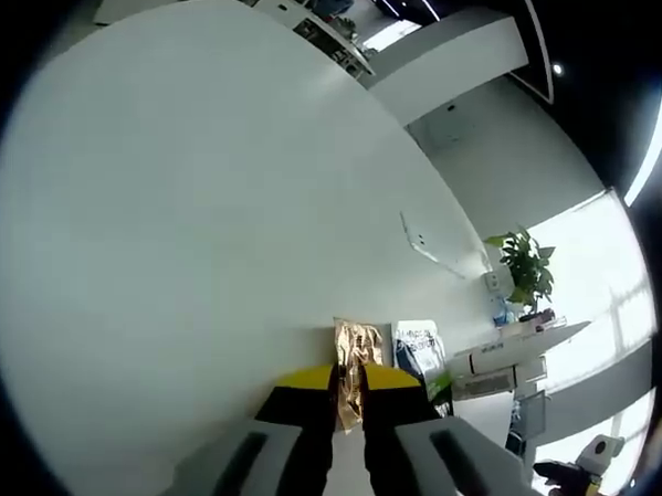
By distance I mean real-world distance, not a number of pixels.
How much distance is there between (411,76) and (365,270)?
2.479m

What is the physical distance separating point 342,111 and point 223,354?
35.5 cm

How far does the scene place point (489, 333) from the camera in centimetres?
52.1

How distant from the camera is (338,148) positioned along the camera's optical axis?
246 millimetres

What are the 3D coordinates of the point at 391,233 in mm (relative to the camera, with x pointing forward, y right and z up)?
(250, 66, 16)

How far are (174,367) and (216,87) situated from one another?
19.2 centimetres

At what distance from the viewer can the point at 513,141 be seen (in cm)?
192.5

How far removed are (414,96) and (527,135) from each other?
1.475 meters

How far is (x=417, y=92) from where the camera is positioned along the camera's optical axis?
1.939m

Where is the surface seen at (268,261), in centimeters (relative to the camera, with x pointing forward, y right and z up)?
(12.1, -3.4, -0.7)

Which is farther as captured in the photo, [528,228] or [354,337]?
[528,228]

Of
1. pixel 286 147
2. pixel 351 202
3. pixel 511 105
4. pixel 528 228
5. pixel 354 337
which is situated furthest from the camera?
pixel 511 105

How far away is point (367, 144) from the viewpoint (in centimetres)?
32.8

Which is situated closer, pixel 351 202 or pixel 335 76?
pixel 351 202

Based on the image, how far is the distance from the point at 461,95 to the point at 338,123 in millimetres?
3515

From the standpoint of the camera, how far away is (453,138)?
8.169 ft

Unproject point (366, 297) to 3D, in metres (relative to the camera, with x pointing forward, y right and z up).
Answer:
(0.170, 0.026, -0.037)

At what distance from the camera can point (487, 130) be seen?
216.5 cm

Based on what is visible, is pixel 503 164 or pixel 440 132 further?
pixel 440 132

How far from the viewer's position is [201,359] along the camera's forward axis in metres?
0.075

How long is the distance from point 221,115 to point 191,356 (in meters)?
0.152

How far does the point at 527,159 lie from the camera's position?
1792 millimetres

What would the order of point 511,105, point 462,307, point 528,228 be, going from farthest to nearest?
point 511,105 → point 528,228 → point 462,307
